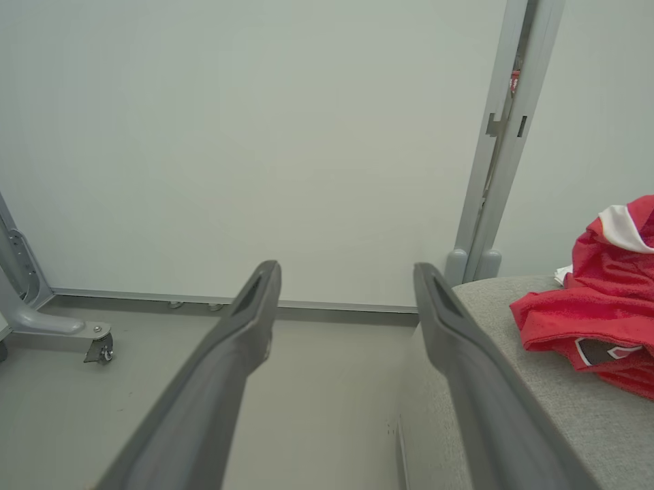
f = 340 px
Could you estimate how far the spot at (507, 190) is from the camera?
0.621 meters
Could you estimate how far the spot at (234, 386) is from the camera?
0.074 meters
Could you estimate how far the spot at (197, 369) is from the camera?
0.070 meters
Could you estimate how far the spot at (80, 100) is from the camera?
0.619 meters
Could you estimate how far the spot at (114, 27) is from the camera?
0.559 meters
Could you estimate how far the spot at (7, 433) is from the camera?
0.571 meters
